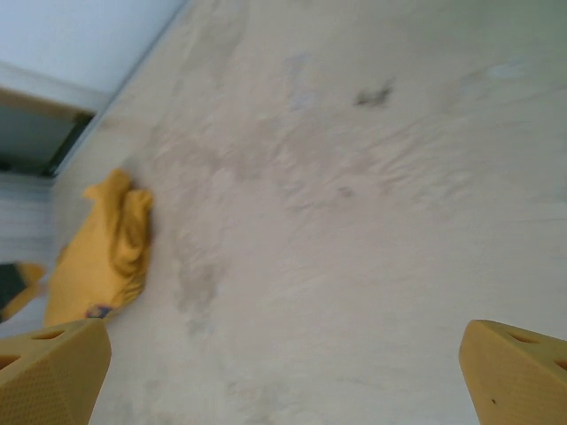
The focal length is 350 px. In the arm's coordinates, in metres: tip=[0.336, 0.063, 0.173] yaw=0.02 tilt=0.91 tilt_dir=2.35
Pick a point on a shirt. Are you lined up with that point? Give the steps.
Shirt: pixel (102, 257)
Spot straight below the gripper: (459, 294)
Gap right in the image ≈ -0.409 m
Gap up in the image ≈ 0.024 m
Image right, in the arm's axes = (cos(yaw), sin(yaw)) = (cos(0.02), sin(0.02)) = (1.000, 0.020)
Image up, in the arm's axes = (-sin(yaw), cos(yaw)) = (-0.020, 1.000)
Move = gap right × image right + gap up × image up = -0.409 × (1.000, 0.020) + 0.024 × (-0.020, 1.000) = (-0.409, 0.016) m
Goal = tip + move = (0.336, 0.063) + (-0.409, 0.016) = (-0.073, 0.079) m
Distance to move = √((-0.409)² + 0.016²) = 0.409 m
Lined up (within 0.02 m)? 0.409 ≥ 0.02, so no
